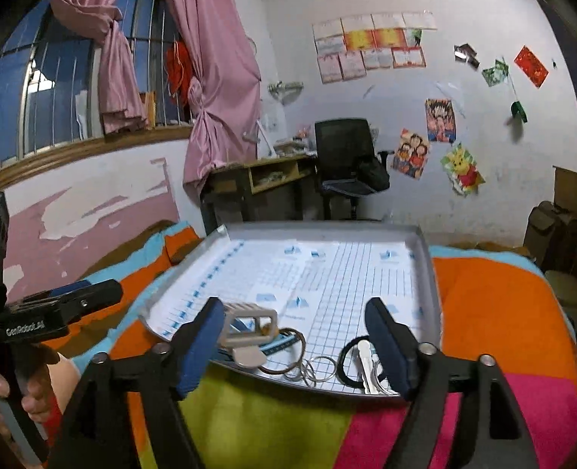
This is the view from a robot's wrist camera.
deeper of point <426, 209> and point <357, 336> = Point <426, 209>.
point <469, 126>/point <301, 215> farther from lens = Point <301, 215>.
point <249, 250> camera range = 0.39 metres.
measured depth of point <410, 181> = 1.70 metres.
